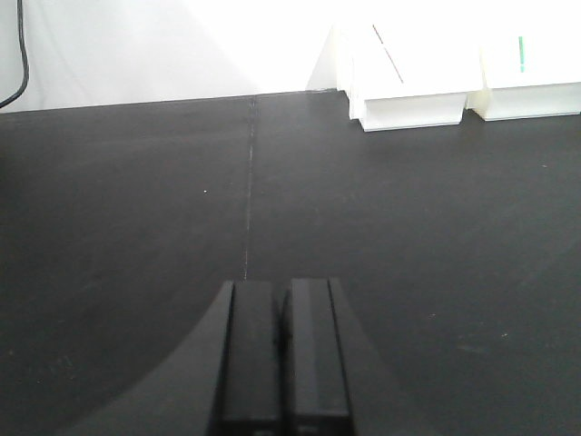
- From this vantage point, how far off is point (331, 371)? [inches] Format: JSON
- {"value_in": 3.1}
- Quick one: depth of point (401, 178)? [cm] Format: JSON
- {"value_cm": 49.2}
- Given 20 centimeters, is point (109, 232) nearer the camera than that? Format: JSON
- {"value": false}
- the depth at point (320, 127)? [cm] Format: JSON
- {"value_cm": 63.8}
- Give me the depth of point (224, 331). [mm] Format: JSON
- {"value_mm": 91}
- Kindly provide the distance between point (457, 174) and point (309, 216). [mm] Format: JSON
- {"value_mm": 177}
